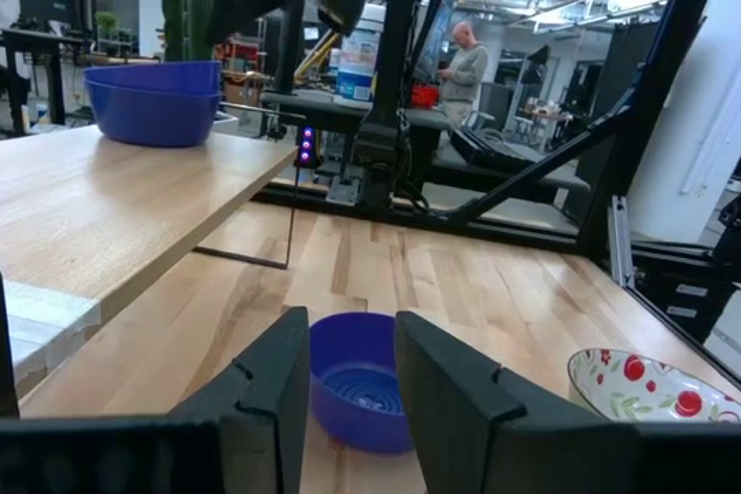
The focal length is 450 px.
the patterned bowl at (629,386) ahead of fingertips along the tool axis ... 181mm
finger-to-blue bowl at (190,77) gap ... 371mm
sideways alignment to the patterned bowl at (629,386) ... 224mm right
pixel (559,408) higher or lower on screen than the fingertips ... lower
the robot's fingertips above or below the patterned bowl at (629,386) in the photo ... above
